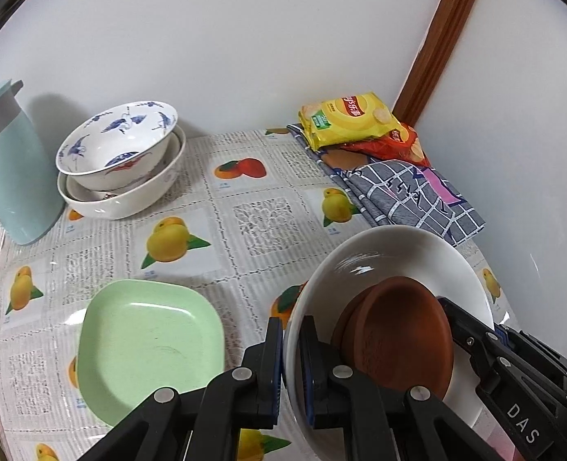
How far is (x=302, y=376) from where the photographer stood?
0.255 feet

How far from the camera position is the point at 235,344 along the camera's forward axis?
0.764 ft

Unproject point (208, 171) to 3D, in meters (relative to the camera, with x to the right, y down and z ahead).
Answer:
(-0.117, -0.095, 0.380)

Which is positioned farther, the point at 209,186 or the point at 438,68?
the point at 438,68

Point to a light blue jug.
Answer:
[3,172]

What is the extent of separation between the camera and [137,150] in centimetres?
33.7

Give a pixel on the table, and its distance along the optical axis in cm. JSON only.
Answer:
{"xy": [253, 229], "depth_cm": 32.5}

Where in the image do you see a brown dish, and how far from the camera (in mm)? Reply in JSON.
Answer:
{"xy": [400, 336], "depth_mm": 110}

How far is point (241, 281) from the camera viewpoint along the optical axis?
0.277 metres

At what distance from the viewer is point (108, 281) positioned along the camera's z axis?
23.8 centimetres

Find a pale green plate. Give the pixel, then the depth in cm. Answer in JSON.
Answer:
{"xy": [147, 344], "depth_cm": 20.1}

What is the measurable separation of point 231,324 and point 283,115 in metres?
0.433

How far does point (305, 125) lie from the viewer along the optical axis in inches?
17.73

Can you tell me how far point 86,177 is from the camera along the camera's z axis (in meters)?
0.220

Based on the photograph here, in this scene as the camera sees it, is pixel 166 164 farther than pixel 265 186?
No

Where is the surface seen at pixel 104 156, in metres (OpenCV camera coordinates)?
(-0.280, -0.126, 0.312)

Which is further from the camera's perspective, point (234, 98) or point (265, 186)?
point (234, 98)

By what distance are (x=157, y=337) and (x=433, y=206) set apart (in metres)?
0.468

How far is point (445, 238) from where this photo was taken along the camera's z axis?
14.67 inches

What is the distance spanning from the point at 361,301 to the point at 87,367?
0.803ft

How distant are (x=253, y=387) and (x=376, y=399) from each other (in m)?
0.038

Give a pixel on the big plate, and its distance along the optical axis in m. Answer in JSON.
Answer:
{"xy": [388, 258], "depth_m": 0.125}
